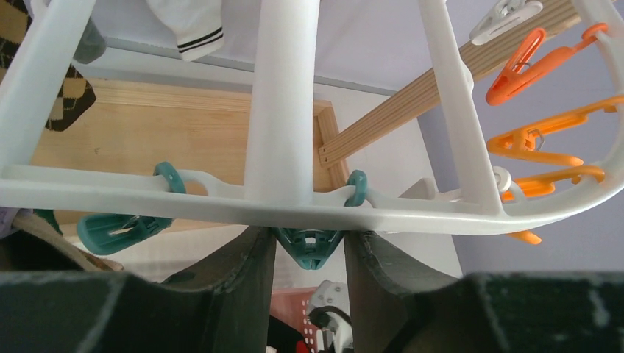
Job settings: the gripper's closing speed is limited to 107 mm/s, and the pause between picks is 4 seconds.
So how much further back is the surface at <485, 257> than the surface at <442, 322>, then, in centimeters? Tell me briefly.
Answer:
The gap is 75.4 cm.
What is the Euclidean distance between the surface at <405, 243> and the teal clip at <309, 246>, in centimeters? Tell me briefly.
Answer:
About 65.3 cm.
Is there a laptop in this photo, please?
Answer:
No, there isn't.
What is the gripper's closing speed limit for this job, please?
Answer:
107 mm/s
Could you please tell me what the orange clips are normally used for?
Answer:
Holding laundry while it dries.
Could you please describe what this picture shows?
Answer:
A dark gripper reaches toward a white plastic hanging frame with colourful clips, with some fabric items at the left and top and a wooden structure behind it.
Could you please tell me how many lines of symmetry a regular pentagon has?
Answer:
A regular pentagon has five lines of symmetry.
